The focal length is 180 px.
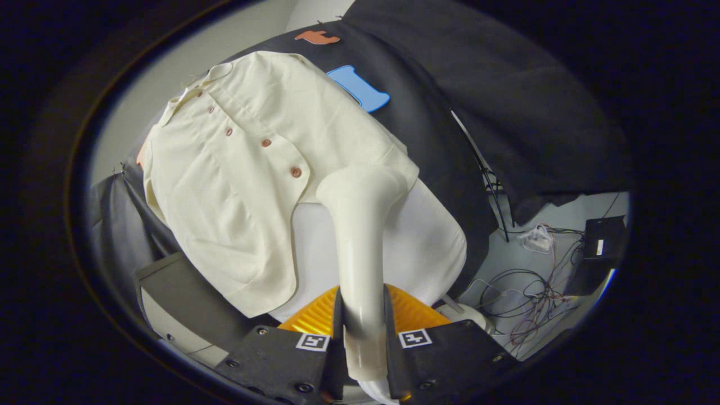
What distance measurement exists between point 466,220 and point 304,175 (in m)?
0.82

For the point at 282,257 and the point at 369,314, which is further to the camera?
the point at 282,257

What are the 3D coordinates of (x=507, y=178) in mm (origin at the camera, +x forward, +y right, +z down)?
(732, 738, -186)

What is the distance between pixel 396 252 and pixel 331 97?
11.26 inches

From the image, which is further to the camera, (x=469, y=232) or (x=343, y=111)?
(x=469, y=232)

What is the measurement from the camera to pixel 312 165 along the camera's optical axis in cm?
23.7

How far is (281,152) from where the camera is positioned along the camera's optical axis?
228 millimetres

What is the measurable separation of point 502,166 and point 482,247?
1.819 feet

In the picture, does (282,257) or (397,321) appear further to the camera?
(282,257)

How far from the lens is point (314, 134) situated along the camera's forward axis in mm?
239

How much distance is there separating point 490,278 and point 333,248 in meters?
1.20

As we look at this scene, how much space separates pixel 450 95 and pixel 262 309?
1038mm

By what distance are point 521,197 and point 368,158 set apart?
0.97 m

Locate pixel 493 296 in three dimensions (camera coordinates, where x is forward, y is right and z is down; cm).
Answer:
(84.9, 83.5, 64.7)

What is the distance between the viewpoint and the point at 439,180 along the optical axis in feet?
2.30

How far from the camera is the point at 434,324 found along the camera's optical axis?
8.0 centimetres

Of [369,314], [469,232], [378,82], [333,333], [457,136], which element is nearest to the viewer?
[333,333]

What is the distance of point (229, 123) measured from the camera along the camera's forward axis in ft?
0.68

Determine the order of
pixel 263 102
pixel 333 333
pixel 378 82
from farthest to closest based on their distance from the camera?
1. pixel 378 82
2. pixel 263 102
3. pixel 333 333

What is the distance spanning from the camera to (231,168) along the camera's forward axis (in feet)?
0.70

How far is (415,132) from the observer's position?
62.9 cm

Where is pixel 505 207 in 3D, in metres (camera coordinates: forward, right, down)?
(1.026, 0.995, -0.021)

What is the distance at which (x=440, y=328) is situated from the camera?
6.5cm
